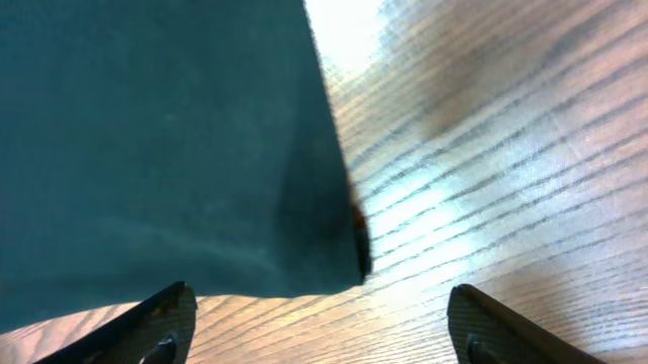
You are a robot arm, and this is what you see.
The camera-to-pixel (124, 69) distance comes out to 6 in.
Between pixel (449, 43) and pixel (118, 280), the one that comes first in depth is pixel (449, 43).
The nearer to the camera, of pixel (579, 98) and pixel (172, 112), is pixel (579, 98).
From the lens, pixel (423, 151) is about 5 in away.
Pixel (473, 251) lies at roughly 6 in from the camera.
